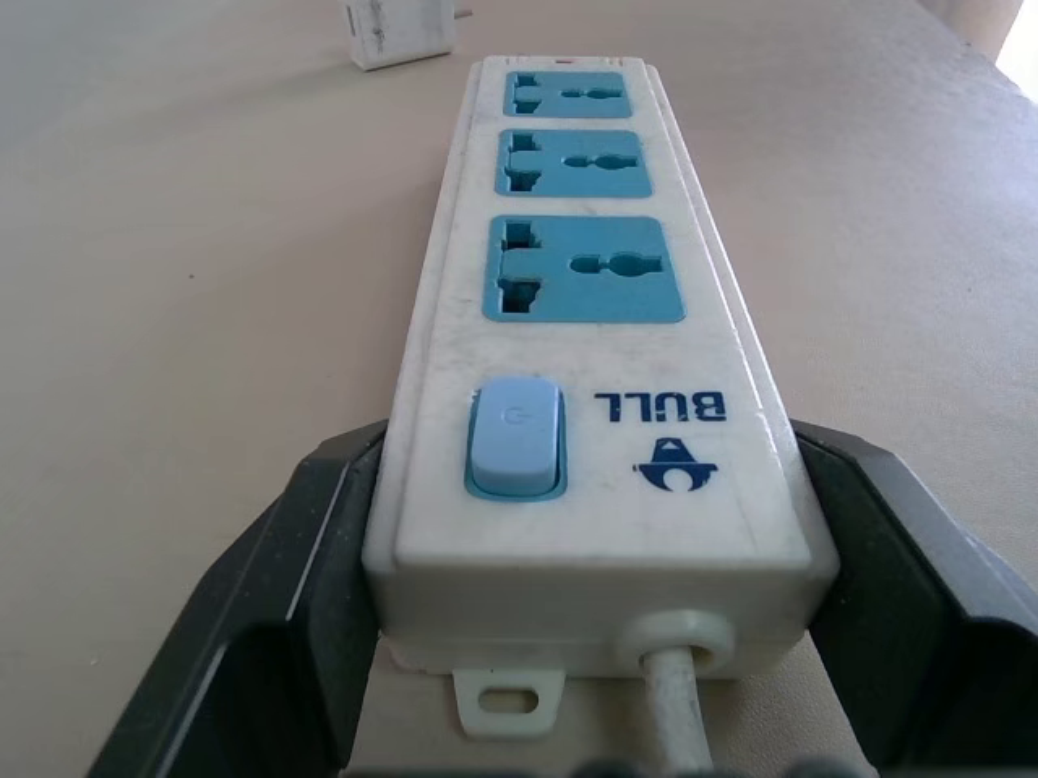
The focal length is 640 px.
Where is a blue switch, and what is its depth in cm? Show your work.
Pixel: (514, 436)
Endpoints: (467, 438), (561, 438)
Apparent size = 561 - 467 = 94 px
Physical size ≈ 1.2 cm
Distance from the camera = focal length · physical size / apparent size = 640 · 1.2 / 94 = 8.2 cm
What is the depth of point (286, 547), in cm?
6.5
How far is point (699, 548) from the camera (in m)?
0.072
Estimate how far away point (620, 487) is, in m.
0.079
